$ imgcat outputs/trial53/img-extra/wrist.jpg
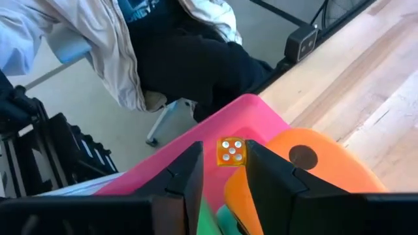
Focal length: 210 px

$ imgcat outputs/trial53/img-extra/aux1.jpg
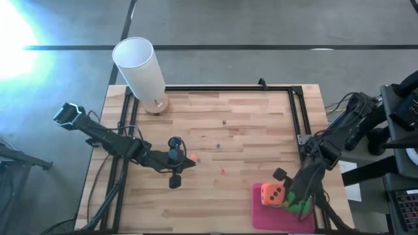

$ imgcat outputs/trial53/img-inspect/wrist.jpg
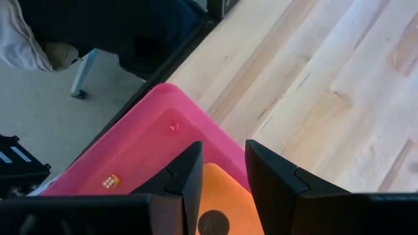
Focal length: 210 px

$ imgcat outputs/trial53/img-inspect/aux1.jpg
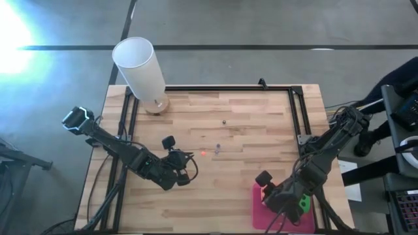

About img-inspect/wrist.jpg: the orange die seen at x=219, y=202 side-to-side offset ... 0.4 centimetres to the left.
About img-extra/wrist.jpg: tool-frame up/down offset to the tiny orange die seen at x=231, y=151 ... 0.2 centimetres up.
